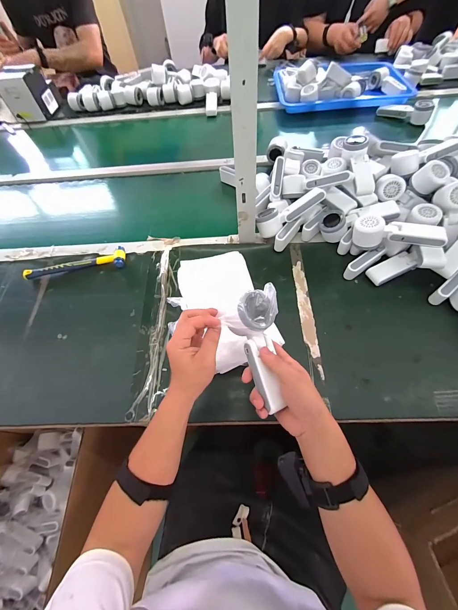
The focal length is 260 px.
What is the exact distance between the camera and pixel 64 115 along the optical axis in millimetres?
1143

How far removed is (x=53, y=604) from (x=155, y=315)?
424 millimetres

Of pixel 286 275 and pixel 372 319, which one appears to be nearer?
pixel 372 319

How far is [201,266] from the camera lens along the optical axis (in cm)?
56.4

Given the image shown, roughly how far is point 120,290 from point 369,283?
0.57m

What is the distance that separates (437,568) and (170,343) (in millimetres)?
621

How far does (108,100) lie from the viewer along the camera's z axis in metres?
1.05

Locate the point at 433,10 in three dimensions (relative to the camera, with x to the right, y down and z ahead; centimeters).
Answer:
(99.7, -143.8, 128.8)

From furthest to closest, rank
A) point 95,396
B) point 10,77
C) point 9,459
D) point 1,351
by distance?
point 10,77 → point 9,459 → point 1,351 → point 95,396

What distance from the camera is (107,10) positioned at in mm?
1662

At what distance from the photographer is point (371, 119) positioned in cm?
94.0

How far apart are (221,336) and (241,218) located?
0.905 feet

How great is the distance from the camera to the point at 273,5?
3.964ft

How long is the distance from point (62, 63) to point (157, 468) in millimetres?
1607

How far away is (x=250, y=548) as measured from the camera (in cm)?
46.9

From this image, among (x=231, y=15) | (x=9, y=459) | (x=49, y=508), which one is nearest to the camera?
(x=231, y=15)

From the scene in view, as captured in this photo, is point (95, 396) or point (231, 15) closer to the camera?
point (231, 15)

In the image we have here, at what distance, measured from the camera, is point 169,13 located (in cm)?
182.0

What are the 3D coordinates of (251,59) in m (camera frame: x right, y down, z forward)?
(0.030, -0.327, 0.352)

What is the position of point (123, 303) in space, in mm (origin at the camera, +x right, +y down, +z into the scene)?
(-243, -4, 608)

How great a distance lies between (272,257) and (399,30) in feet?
4.18

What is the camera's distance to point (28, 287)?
2.183ft

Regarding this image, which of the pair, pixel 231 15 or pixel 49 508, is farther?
pixel 49 508
